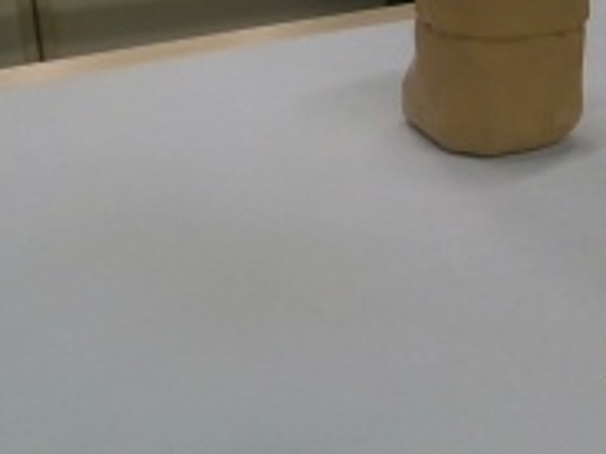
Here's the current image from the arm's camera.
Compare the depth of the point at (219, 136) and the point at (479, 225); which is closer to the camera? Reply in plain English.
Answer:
The point at (479, 225), it seems.
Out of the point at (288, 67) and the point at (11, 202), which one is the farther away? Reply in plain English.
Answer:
That would be the point at (288, 67).
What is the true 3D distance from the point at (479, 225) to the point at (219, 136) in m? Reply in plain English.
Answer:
Roughly 0.138 meters in a straight line.
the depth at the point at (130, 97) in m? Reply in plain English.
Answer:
0.405 meters or so.
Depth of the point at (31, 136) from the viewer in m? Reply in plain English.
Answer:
The camera is 0.355 meters from the point at (31, 136).
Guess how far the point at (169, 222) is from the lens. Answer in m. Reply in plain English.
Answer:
I'd estimate 0.291 meters.
